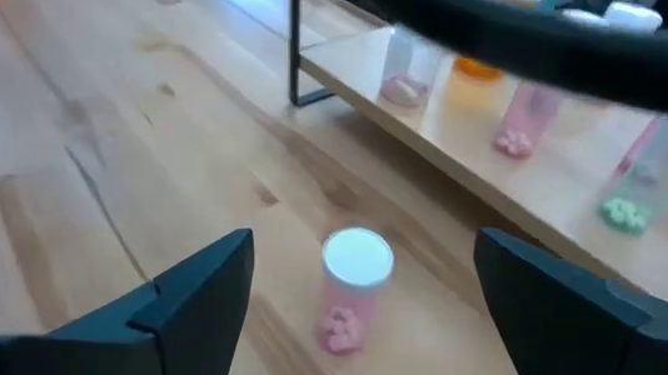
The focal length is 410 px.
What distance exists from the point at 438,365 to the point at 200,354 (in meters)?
0.148

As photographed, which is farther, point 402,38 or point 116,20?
point 116,20

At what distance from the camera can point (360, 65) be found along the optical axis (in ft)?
0.978

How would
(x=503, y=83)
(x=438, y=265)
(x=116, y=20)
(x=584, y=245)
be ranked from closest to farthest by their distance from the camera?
1. (x=584, y=245)
2. (x=438, y=265)
3. (x=503, y=83)
4. (x=116, y=20)

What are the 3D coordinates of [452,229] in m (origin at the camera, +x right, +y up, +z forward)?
(0.073, -0.026, 0.252)

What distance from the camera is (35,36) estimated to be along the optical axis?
0.374 meters

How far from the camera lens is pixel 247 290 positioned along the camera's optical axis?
0.098m

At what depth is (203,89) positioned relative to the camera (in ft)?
1.108

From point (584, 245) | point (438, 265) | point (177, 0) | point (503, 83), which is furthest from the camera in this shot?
point (177, 0)

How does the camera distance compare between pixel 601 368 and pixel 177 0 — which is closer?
pixel 601 368

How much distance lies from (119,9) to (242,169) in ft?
0.970

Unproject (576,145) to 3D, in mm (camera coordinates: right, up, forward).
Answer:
(151, 26, 251)

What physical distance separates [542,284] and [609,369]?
19mm

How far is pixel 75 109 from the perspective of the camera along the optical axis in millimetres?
301

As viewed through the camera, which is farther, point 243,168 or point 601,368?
point 243,168

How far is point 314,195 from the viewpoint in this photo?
0.261m

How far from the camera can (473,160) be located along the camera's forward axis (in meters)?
0.231

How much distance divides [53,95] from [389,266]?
0.302 m

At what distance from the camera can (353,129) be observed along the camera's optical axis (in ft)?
1.041

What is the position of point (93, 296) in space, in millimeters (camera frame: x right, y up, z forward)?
(-116, -53, 197)

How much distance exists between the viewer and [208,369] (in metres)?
0.077

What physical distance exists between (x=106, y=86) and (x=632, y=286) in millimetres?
370

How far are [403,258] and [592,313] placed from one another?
167 millimetres
